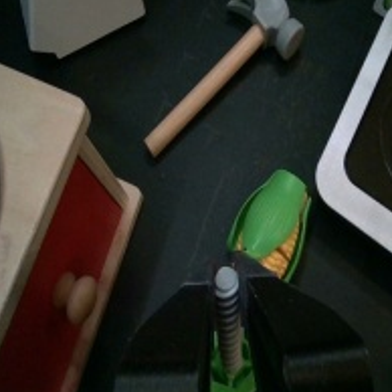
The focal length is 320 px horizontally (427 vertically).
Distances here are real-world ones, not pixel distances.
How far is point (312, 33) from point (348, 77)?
0.045m

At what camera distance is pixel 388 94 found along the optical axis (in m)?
0.228

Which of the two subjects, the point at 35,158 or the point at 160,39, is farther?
the point at 160,39

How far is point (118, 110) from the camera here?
28.7 centimetres

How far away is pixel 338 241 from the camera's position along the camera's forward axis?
0.234m

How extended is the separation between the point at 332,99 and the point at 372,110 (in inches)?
1.61

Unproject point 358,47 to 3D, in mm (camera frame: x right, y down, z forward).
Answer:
(142, -97, 271)

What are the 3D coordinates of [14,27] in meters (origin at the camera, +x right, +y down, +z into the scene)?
(-0.173, -0.121, 0.323)

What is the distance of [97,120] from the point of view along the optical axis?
287mm

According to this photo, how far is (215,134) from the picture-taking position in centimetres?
26.8

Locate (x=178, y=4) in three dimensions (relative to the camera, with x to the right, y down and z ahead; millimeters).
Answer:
(-16, -134, 305)

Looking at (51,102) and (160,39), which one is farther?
(160,39)

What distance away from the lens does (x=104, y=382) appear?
0.234 m

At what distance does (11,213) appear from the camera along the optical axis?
14.9 centimetres

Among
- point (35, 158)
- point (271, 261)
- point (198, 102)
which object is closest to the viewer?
point (35, 158)

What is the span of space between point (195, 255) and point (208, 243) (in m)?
0.013

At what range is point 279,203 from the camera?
213mm

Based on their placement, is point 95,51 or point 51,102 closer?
point 51,102

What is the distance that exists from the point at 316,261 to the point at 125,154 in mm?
168

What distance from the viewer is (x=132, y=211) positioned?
0.820ft

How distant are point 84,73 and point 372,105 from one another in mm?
245

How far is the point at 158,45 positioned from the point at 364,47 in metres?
0.183

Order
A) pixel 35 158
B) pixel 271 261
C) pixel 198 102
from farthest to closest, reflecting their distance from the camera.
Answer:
pixel 198 102 → pixel 271 261 → pixel 35 158
